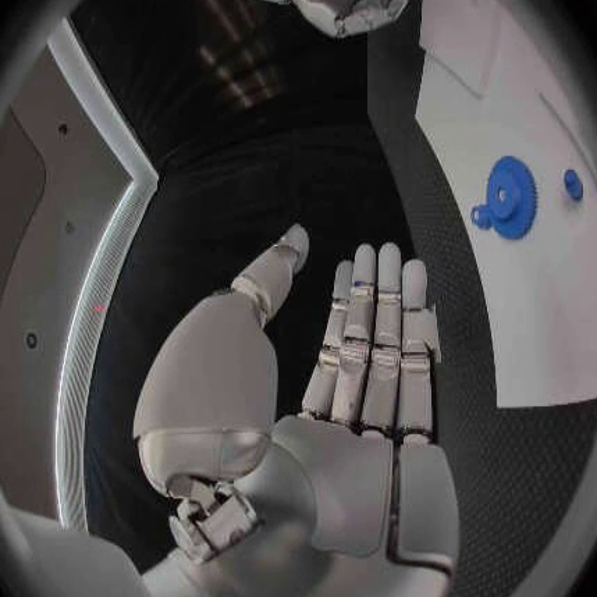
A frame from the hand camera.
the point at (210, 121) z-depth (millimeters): 1071
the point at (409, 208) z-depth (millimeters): 334
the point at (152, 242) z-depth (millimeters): 1054
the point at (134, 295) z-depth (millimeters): 944
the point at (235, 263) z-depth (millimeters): 810
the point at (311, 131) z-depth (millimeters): 1016
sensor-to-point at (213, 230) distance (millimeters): 916
